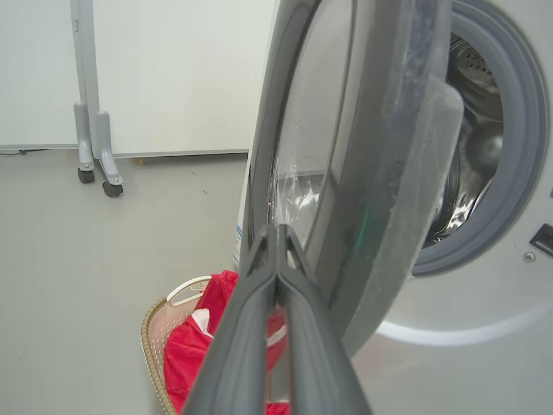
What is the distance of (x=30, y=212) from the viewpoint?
81.7 centimetres

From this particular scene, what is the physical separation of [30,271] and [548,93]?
0.93 metres

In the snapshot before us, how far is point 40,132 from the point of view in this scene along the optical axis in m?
1.02

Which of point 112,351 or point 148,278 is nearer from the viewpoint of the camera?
point 112,351

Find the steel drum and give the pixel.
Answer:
[468,57]

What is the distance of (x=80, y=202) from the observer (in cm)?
91.0

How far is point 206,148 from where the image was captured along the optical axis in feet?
4.22

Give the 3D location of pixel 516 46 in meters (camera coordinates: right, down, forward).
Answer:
(0.199, -0.133, 0.242)

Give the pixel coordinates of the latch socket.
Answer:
(550, 239)

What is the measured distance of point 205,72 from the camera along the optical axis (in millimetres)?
1127

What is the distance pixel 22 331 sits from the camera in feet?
1.64

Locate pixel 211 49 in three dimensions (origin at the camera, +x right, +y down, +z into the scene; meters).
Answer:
(-0.245, -0.596, 1.100)

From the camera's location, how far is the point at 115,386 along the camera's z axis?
456 millimetres

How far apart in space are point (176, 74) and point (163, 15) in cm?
18.3

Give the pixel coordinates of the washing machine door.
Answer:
(387, 173)

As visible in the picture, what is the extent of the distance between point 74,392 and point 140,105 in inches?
37.19

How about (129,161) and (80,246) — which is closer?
(80,246)

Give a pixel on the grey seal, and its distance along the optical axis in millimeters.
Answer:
(525, 144), 246 millimeters

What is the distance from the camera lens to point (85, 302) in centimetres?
59.0

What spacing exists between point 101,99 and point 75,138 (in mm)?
231

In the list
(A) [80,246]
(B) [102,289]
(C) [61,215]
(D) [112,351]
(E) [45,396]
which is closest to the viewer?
(E) [45,396]
